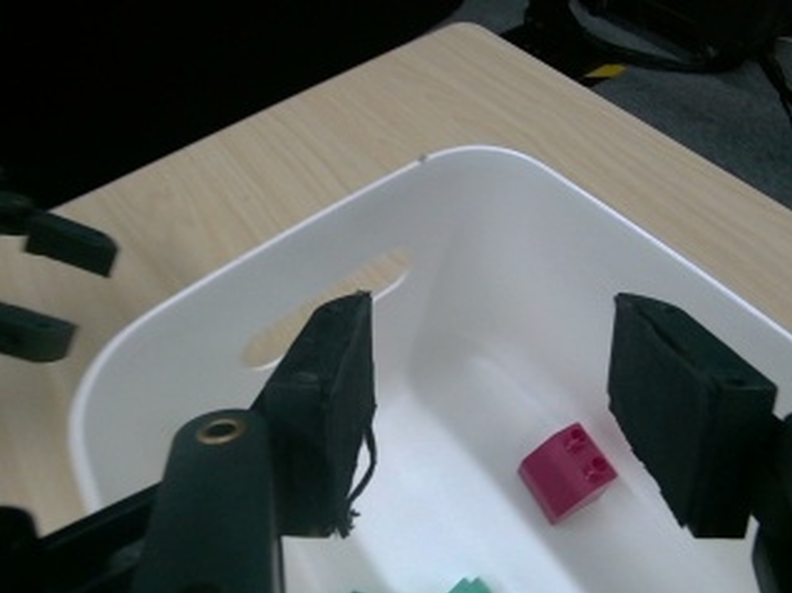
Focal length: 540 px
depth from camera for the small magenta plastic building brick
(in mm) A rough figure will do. 252mm
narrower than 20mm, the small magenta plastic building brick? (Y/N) N
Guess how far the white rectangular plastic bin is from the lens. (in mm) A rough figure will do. 203mm
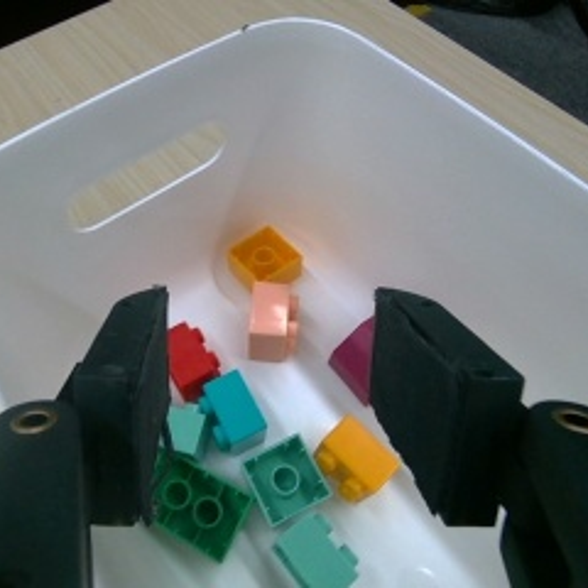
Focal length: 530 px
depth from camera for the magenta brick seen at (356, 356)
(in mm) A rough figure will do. 272mm
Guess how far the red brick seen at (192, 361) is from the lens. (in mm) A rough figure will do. 260mm
